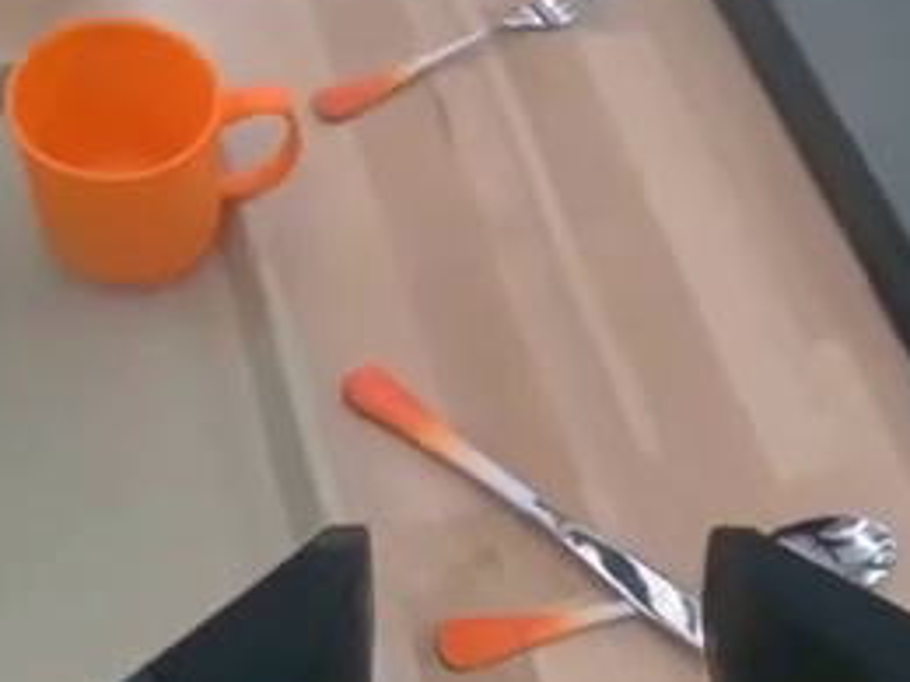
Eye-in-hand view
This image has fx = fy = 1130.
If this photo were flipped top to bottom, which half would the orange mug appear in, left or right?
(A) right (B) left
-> B
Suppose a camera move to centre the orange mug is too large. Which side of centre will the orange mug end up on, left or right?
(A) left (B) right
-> B
